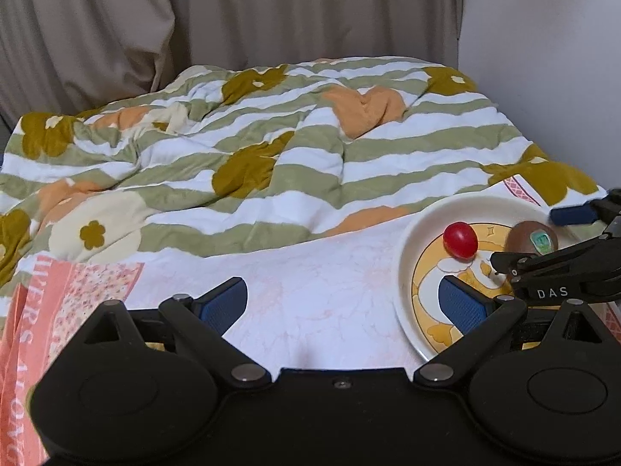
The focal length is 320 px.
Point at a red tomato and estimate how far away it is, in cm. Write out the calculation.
Pixel: (459, 238)
Edge pixels: (460, 221), (460, 259)
Apparent size = 259 - 221 = 38 px
Actual size ≈ 3.4 cm
Distance from the camera = focal length * actual size / apparent size = 320 * 3.4 / 38 = 28.6 cm
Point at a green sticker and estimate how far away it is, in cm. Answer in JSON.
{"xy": [540, 238], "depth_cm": 23.9}
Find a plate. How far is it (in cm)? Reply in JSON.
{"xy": [421, 262], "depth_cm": 27.7}
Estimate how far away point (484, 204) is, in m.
0.298
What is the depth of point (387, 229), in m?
0.334
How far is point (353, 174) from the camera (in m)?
0.677
